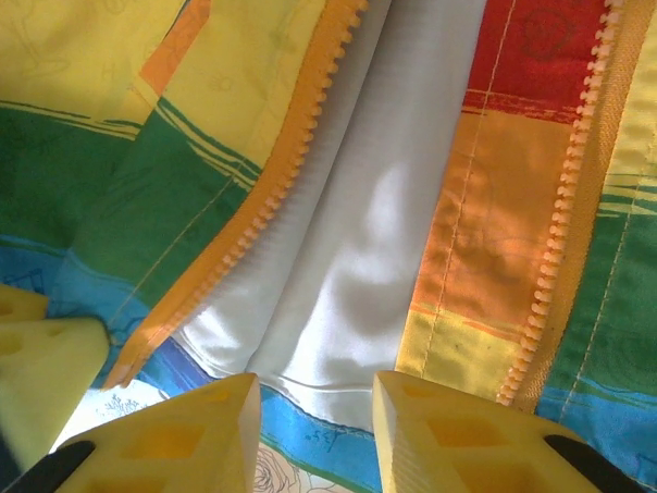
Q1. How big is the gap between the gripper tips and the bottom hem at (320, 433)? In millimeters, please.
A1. about 63 mm

